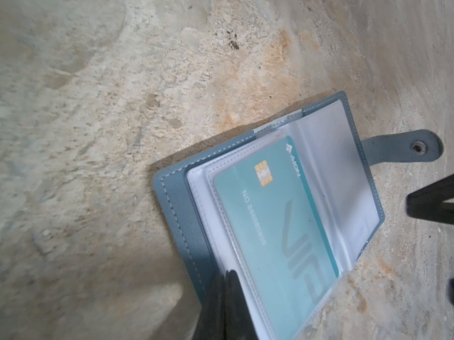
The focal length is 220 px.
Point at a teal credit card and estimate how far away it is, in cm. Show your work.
Pixel: (263, 190)
Opposite edges: (251, 156), (309, 315)
Size in pixels = sqrt((309 - 251)^2 + (315 - 156)^2) = 169 px
Actual size: about 8.8 cm
Distance = focal length * actual size / size in pixels = 220 * 8.8 / 169 = 11.5 cm
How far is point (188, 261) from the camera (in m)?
0.093
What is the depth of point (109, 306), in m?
0.080
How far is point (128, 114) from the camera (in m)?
0.092
